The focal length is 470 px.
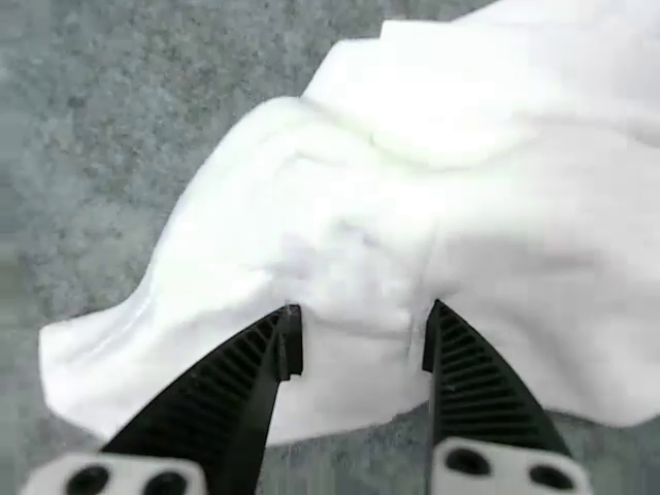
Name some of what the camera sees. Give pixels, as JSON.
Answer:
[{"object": "shirt", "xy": [413, 206]}]

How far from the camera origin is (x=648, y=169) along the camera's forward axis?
0.116m

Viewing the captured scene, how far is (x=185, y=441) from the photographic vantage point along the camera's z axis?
0.084m

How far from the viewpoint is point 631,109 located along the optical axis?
0.392 ft

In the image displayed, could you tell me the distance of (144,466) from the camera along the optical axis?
0.073 meters

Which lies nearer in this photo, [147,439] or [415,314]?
[147,439]

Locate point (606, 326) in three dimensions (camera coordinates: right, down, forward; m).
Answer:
(0.072, 0.021, 0.117)

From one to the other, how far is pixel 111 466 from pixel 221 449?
0.060ft

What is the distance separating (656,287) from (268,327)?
0.094 meters

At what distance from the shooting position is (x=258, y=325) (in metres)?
0.120

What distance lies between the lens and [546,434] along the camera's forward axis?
0.083 metres

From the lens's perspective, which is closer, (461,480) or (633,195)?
(461,480)

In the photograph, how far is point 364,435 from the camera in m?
0.135

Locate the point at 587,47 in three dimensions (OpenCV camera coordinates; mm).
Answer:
(70, -51, 123)

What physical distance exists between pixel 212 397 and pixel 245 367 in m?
0.013

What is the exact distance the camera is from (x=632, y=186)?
0.115 m

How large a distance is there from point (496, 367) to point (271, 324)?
5.5cm

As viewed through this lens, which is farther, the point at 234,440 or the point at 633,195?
the point at 633,195
